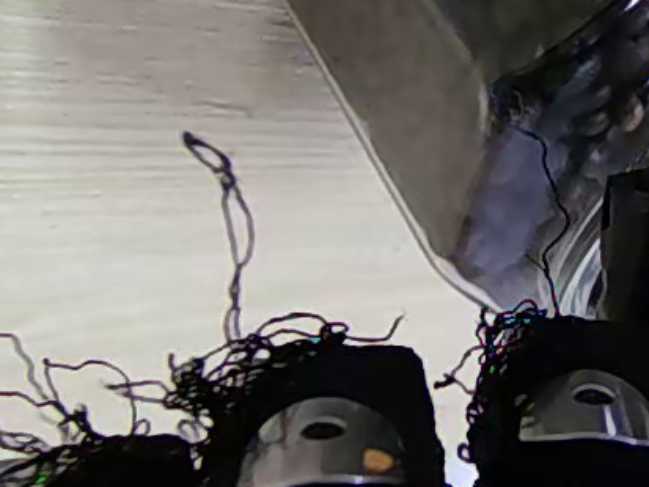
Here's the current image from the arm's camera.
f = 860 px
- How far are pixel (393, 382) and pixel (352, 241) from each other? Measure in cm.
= 26.5
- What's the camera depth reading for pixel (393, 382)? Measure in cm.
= 8.2
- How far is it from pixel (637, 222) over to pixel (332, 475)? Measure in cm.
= 5.3
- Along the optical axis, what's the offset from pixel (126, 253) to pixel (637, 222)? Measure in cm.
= -20.5
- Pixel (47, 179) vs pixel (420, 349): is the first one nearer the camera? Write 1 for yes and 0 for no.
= 1
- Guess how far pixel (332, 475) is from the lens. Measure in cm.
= 7.2
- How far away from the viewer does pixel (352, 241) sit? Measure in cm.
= 34.7
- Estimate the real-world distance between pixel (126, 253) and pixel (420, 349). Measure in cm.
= 17.0
